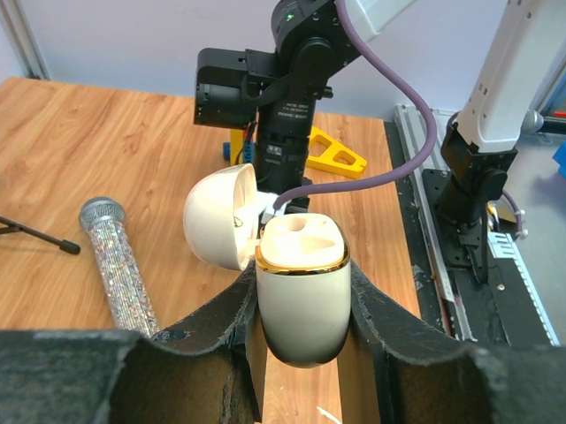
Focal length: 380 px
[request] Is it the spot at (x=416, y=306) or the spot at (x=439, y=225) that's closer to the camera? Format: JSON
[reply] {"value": "spot at (x=416, y=306)"}
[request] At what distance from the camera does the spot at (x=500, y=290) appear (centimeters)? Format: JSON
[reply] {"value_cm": 47.6}
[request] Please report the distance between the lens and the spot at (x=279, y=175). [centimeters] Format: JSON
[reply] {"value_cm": 39.7}
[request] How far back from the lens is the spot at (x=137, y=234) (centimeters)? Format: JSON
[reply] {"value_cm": 50.7}
